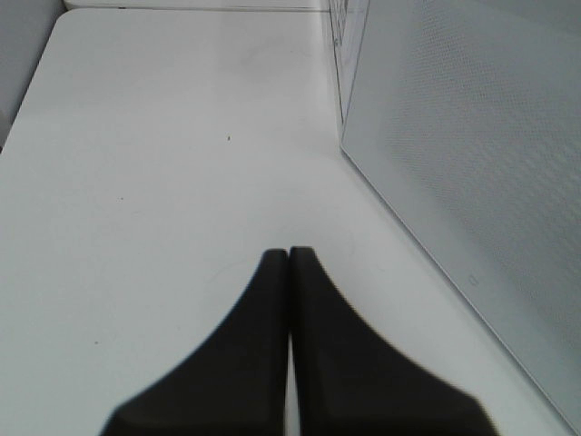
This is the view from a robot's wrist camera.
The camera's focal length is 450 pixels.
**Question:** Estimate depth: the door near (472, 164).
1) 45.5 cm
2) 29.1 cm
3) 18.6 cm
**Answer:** 2

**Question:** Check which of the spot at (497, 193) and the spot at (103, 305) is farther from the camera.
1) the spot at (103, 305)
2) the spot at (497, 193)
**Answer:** 1

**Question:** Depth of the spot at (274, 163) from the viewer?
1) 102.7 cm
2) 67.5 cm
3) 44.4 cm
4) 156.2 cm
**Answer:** 3

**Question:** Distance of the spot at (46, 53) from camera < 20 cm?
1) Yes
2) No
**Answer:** 2

